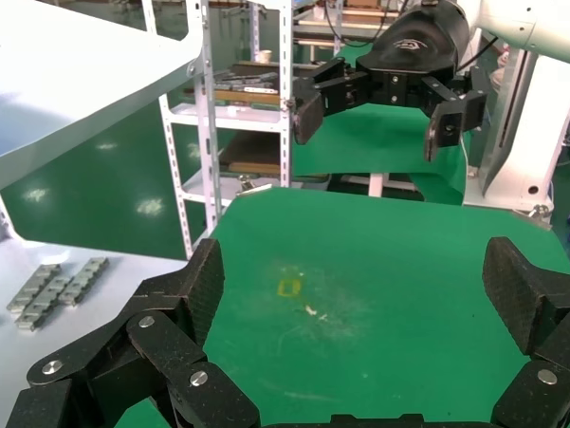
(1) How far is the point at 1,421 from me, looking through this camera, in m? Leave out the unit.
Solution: 0.539
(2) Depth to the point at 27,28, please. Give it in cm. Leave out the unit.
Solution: 55.0
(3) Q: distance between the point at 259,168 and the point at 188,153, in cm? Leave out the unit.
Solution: 128.8
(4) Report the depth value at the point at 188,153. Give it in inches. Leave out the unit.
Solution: 115.1
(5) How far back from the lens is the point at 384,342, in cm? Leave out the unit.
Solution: 50.4
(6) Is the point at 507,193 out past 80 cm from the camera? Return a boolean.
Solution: true
